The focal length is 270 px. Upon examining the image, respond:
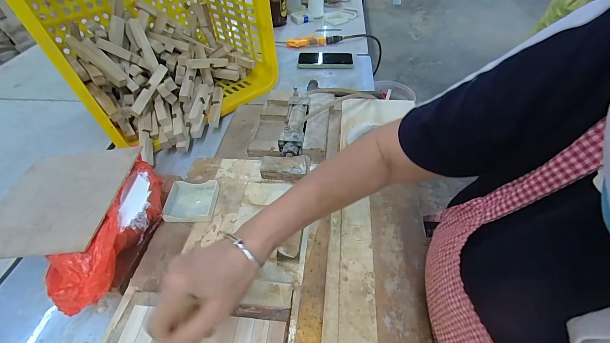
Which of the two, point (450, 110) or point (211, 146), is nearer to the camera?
point (450, 110)

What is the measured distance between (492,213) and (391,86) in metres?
1.429

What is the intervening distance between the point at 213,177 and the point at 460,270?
1.324 feet

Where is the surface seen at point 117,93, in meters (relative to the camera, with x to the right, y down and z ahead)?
(-0.418, -0.173, 0.604)

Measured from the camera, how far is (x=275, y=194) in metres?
0.456

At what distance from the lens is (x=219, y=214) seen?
0.436 metres

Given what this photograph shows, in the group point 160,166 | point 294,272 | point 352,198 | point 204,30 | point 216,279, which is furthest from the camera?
point 204,30

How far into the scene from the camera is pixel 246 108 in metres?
0.669

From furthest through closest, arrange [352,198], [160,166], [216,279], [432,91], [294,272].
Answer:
1. [432,91]
2. [160,166]
3. [294,272]
4. [352,198]
5. [216,279]

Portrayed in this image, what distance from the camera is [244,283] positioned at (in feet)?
0.800

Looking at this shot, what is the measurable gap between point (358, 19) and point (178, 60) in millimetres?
768

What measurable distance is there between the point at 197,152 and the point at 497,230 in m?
0.547

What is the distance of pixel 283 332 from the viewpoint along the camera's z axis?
290mm

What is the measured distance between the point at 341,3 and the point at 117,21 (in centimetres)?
89.4

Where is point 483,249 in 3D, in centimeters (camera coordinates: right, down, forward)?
(13.5, 5.9, 20.5)

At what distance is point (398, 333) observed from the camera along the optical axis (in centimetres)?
33.9

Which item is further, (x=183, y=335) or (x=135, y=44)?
(x=135, y=44)

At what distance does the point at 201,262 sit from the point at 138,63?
0.591 m

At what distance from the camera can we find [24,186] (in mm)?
401

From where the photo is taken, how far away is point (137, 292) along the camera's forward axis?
1.113 feet

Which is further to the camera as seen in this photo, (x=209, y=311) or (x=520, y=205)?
(x=209, y=311)

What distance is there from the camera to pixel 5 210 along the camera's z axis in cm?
37.5

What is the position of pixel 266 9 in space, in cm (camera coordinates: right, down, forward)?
(-8.6, -36.1, 60.5)
